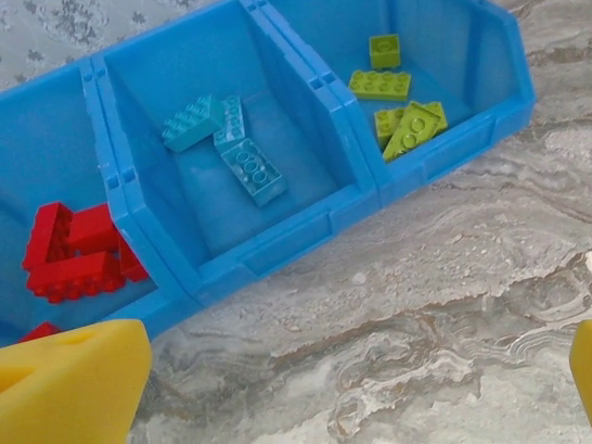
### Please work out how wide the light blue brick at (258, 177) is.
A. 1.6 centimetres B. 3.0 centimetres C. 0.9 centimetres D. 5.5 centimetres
B. 3.0 centimetres

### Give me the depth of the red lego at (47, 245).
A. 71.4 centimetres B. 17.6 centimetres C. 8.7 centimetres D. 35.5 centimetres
D. 35.5 centimetres

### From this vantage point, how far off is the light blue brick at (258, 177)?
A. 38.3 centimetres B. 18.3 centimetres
A. 38.3 centimetres

